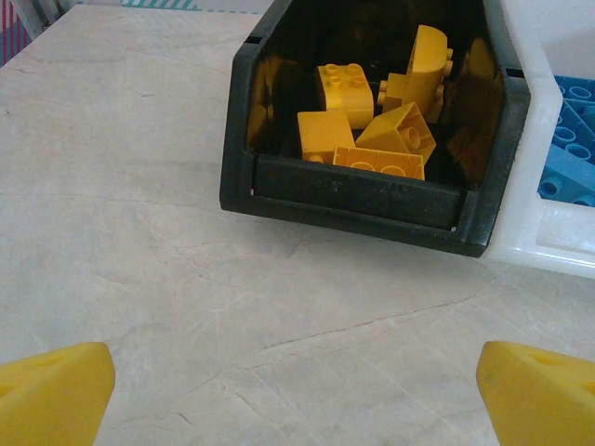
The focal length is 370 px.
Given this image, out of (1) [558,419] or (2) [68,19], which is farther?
(2) [68,19]

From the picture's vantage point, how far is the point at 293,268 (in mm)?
181

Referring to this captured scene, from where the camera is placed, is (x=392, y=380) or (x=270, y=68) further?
(x=270, y=68)

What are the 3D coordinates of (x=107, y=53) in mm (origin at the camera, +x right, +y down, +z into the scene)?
(-162, -149, 316)

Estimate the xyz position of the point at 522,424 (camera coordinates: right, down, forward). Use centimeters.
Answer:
(4.9, 4.3, 7.7)

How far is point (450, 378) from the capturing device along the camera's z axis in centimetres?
14.9

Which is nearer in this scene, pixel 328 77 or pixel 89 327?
pixel 89 327

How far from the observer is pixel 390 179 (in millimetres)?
158

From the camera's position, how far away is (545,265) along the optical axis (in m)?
0.153

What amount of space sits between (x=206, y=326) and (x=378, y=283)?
0.083 meters

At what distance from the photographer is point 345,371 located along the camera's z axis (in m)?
0.150

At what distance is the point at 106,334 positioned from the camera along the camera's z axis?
0.158 meters

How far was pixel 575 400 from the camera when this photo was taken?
63mm

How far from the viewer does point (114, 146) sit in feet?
0.778

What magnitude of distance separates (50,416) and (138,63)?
30.3 centimetres

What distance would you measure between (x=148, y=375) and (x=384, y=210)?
121mm

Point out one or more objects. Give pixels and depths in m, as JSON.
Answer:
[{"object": "white plastic bin", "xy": [544, 237], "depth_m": 0.148}, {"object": "small black open-top plastic bin", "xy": [353, 190], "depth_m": 0.161}]

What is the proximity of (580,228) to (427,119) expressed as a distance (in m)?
0.120
